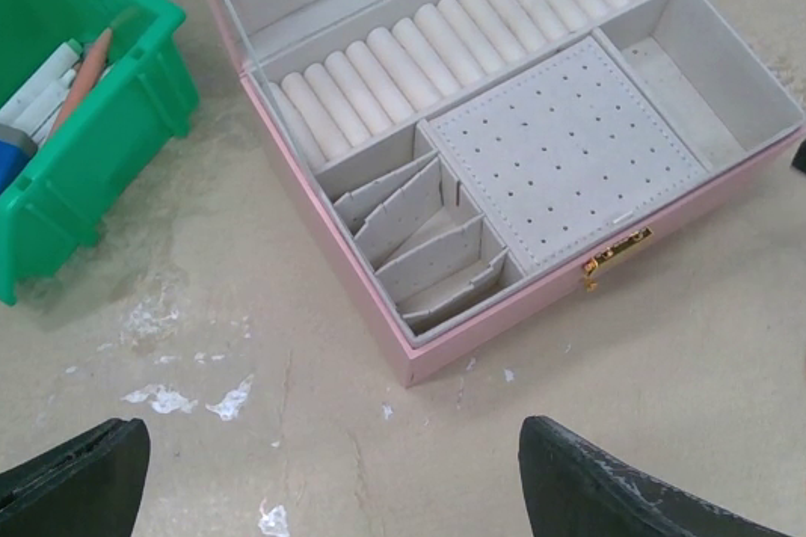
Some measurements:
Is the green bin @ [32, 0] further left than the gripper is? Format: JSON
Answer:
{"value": true}
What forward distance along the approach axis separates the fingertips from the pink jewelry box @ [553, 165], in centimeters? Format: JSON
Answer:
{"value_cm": 18.9}
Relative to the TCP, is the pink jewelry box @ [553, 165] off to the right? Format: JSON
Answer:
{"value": true}
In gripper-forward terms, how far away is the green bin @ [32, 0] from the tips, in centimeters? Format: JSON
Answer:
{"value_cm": 32.0}
